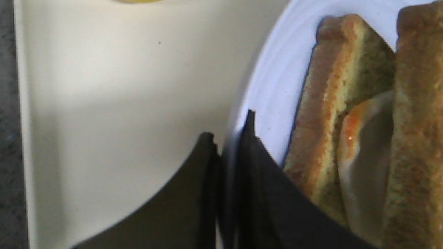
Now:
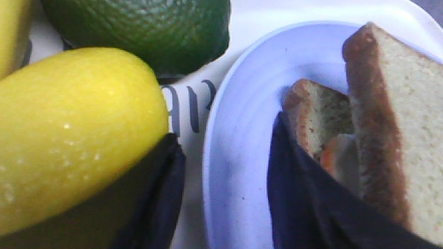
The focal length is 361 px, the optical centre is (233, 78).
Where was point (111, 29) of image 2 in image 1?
out of view
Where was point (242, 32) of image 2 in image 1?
out of view
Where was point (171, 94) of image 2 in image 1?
out of view
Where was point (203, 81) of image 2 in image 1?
out of view
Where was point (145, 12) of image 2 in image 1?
out of view
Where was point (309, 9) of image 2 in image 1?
out of view
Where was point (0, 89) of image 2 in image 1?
out of view
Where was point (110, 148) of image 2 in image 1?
out of view
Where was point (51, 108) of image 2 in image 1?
out of view
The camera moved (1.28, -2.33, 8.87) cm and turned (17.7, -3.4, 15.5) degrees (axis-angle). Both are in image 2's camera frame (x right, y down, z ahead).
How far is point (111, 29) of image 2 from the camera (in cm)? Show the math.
Match in image 1: out of view, so can't triangulate
Depth ≈ 14.2 cm
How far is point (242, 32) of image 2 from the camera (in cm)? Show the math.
Match in image 1: out of view, so can't triangulate
Depth ≈ 24.5 cm
